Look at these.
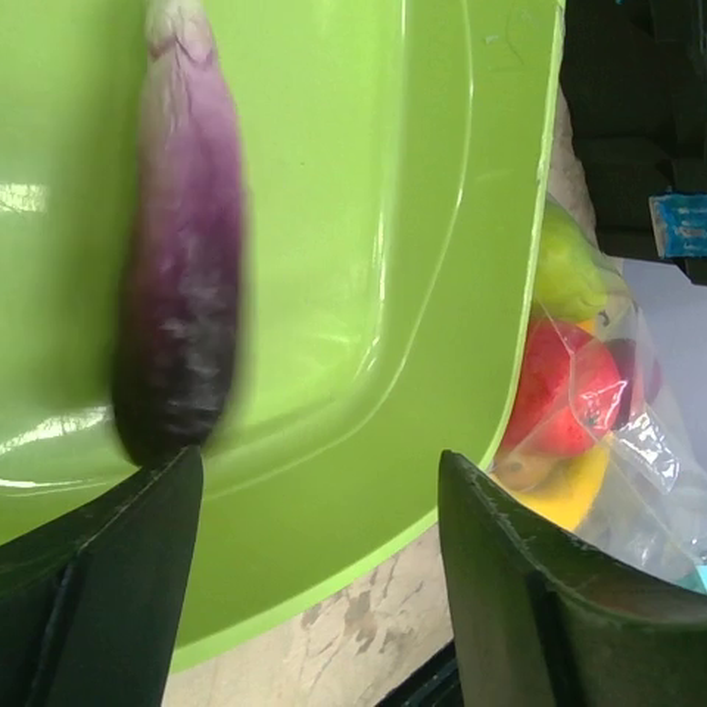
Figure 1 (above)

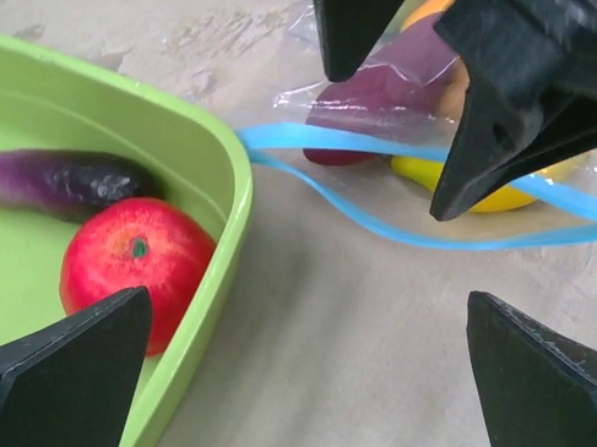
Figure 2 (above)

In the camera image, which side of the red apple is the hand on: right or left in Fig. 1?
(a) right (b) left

b

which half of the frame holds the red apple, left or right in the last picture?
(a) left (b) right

a

